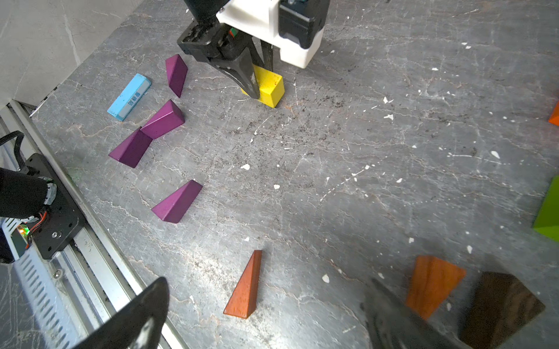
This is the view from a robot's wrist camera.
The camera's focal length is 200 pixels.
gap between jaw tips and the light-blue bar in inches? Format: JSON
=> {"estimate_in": 15.6}
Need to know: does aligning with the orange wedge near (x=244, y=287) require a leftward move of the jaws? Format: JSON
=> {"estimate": true}
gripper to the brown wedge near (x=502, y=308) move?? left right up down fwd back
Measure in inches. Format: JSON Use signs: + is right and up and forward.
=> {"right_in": 7.3, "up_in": -2.8, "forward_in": 1.4}
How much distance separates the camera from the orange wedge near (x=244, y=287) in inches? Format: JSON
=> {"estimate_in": 7.8}
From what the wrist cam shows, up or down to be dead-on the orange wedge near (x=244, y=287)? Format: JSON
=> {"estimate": "down"}
